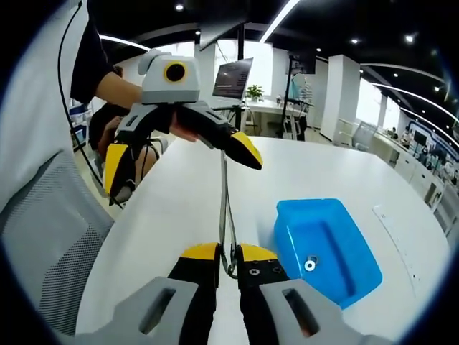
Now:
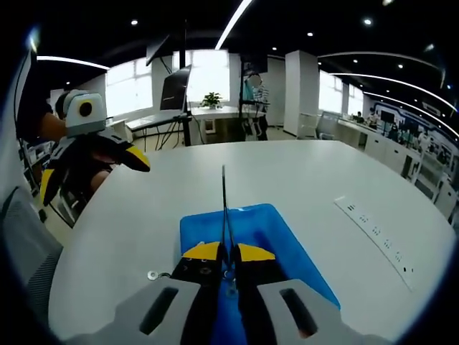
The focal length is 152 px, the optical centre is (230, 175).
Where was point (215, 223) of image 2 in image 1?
[300, 209]
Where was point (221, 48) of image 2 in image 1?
[265, 42]
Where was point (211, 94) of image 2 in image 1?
[255, 86]
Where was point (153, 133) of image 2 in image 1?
hidden
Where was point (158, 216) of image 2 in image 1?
[234, 198]
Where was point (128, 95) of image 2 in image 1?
hidden
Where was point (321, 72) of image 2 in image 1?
[362, 80]
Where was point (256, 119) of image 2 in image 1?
[297, 118]
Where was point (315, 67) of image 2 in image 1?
[356, 75]
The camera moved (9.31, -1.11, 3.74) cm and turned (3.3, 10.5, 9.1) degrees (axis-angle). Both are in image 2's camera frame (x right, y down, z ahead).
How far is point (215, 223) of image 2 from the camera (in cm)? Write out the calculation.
Match in image 1: (300, 209)
Lens distortion: too large to triangulate
Depth by eye ≈ 18.5 cm
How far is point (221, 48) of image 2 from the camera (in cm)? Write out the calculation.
Match in image 1: (265, 42)
Lens distortion: too large to triangulate
Depth by eye ≈ 319.3 cm
